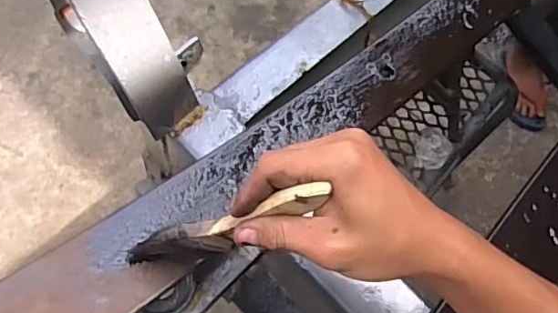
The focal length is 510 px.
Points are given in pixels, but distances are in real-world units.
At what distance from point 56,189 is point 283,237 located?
1.397 m

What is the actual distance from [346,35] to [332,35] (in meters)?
0.015

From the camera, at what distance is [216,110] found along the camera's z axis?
0.454m

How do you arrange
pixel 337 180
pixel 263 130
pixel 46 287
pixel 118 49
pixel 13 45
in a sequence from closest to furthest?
pixel 337 180
pixel 46 287
pixel 118 49
pixel 263 130
pixel 13 45

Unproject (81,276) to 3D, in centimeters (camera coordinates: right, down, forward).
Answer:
(-13.1, 7.9, 34.3)

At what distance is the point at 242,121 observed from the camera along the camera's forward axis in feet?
1.496

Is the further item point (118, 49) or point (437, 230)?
point (118, 49)

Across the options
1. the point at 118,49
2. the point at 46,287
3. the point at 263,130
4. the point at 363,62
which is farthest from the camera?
the point at 363,62

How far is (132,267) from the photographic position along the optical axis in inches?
13.97

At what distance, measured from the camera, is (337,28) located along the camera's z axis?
1.659 ft

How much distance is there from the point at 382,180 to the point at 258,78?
0.246 meters

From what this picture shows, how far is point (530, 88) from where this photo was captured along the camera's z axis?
1.590m

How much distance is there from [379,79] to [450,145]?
535mm

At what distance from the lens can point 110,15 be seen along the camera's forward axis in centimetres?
35.5

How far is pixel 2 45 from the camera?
5.527ft

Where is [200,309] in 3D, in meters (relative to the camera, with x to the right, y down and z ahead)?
(-0.063, 0.123, 0.415)

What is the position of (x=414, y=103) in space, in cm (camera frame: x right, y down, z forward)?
(26.8, -10.5, 101.3)

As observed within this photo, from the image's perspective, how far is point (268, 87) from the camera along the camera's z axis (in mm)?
472

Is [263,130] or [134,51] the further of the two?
[263,130]

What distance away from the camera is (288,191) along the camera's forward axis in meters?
0.260

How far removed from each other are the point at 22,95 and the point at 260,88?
138.5 centimetres

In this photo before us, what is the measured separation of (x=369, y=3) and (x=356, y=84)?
3.48 inches

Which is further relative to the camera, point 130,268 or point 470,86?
point 470,86
